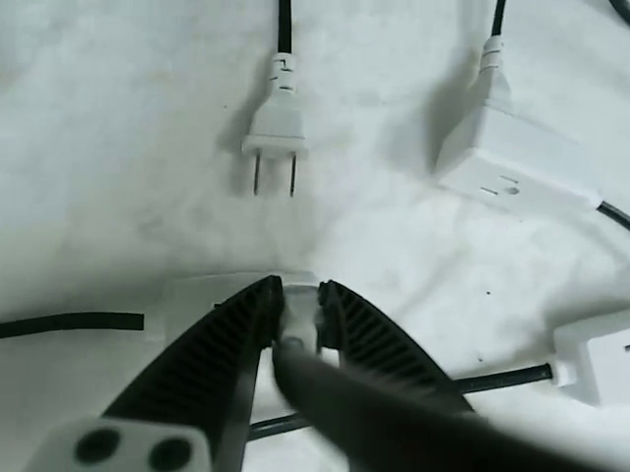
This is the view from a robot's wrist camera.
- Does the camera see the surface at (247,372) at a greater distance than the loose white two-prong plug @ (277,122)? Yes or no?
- no
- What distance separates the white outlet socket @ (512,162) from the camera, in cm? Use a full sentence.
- Looking through the camera, the white outlet socket @ (512,162) is about 14.6 cm away.
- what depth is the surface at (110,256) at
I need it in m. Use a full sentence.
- In camera coordinates, the surface at (110,256) has a depth of 0.155 m.
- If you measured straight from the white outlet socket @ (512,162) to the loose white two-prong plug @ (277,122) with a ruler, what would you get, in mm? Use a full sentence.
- distance from the white outlet socket @ (512,162) to the loose white two-prong plug @ (277,122) is roughly 81 mm
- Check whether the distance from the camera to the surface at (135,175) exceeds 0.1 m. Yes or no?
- yes
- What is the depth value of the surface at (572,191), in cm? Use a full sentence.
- From the viewpoint of this photo, the surface at (572,191) is 15.1 cm away.
